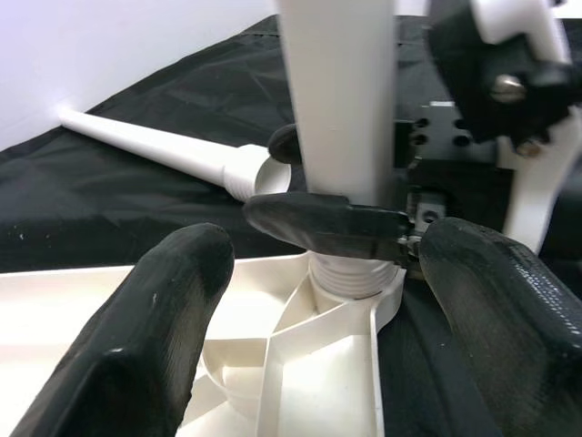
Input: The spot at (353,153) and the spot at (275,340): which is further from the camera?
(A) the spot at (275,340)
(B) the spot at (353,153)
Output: (A) the spot at (275,340)
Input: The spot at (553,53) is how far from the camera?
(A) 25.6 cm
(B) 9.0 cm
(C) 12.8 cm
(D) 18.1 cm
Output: (B) 9.0 cm
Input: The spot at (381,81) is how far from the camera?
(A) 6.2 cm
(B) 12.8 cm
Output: (B) 12.8 cm
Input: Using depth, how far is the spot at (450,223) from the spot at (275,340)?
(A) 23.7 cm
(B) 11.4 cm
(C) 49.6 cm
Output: (B) 11.4 cm
